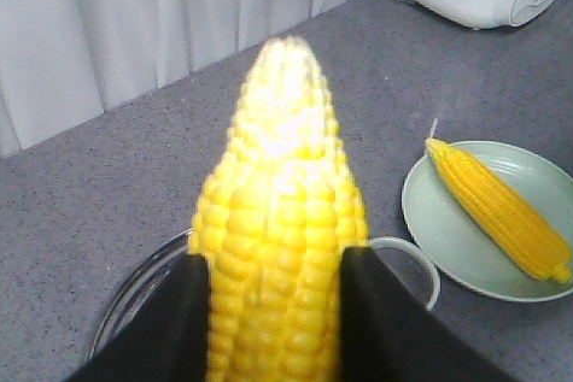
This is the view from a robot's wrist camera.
Along its longest axis, the corn cob seen at (502, 213) measures 19.2 cm.
The real-world width of the corn cob seen at (502, 213) is close to 4.8 cm.
Relative to the camera, the corn cob seen at (502, 213) sits at a depth of 57.9 cm.
